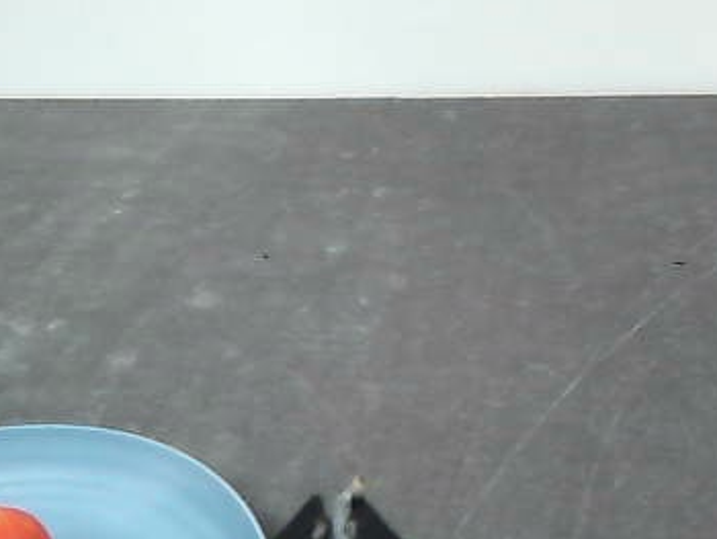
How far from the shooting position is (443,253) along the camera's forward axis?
52.0cm

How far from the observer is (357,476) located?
0.355 meters

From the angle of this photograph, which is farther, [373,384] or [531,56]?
[531,56]

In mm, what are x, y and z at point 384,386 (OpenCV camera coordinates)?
(11, 52, 408)

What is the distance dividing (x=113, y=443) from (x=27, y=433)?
0.113ft

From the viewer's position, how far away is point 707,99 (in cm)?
72.7

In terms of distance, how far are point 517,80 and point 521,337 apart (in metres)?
0.371

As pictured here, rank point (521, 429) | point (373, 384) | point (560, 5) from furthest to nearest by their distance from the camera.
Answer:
point (560, 5), point (373, 384), point (521, 429)

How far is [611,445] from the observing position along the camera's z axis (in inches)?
14.36

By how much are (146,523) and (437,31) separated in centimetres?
52.2

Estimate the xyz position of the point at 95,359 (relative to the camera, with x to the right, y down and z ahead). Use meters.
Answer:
(-0.126, 0.043, 0.436)

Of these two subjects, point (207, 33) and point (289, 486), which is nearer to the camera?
point (289, 486)

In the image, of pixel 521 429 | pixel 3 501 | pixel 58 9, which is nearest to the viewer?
pixel 3 501

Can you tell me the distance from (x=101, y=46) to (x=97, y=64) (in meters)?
0.017

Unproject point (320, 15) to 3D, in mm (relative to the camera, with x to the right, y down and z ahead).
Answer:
(-30, -201, 751)

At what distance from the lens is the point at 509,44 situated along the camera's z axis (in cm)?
74.4

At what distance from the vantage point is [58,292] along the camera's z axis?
49.6cm

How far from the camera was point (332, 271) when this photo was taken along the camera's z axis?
1.660 ft

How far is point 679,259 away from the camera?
500 millimetres

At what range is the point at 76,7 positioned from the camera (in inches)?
30.35

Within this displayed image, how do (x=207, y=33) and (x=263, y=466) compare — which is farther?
(x=207, y=33)

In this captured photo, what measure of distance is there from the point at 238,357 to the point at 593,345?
16.6cm

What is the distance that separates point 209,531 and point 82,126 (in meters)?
0.500
